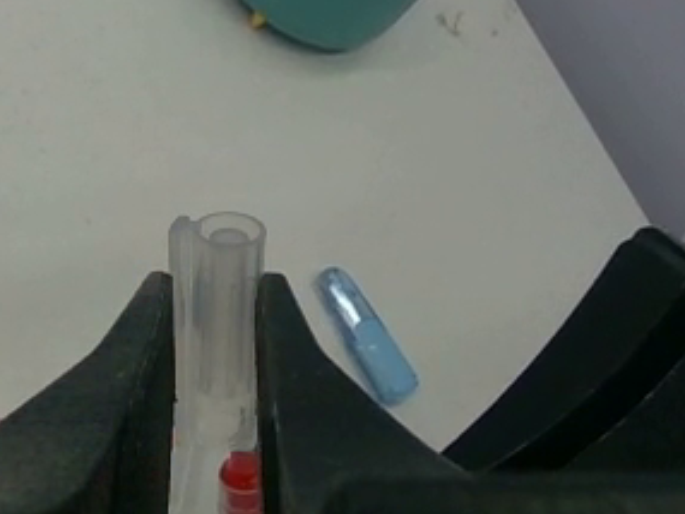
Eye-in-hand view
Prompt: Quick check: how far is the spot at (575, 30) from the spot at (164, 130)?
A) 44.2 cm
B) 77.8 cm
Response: A)

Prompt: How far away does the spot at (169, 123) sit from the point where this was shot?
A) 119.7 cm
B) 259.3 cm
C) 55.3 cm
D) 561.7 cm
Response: C)

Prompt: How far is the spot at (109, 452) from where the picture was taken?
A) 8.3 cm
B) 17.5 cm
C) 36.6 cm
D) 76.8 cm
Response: A)

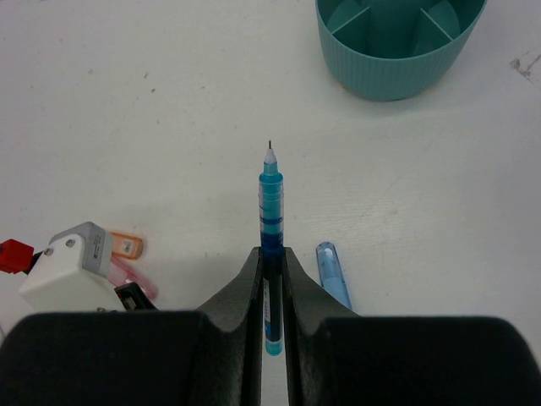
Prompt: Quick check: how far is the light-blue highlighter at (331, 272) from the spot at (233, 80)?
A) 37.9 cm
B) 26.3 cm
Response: B)

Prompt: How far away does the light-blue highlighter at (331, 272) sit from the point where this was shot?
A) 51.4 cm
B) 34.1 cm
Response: B)

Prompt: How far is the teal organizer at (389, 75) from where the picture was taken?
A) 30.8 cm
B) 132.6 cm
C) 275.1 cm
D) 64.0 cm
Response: A)

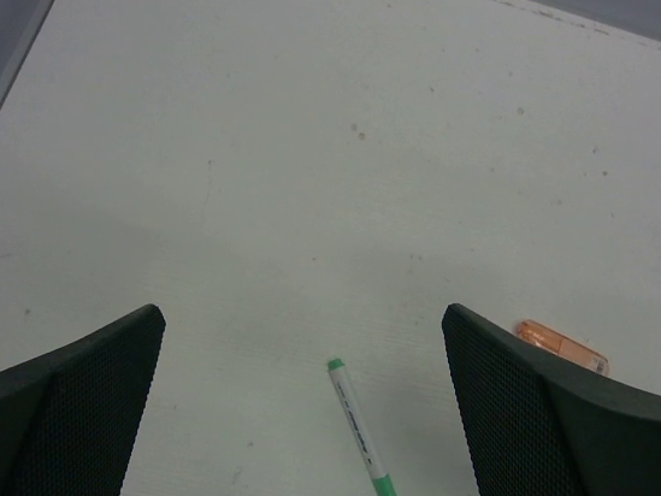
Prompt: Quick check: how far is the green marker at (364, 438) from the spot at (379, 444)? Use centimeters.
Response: 1.5 cm

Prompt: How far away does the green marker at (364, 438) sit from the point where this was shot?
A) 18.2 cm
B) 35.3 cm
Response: B)

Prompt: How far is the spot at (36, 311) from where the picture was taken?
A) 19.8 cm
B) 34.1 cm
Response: B)

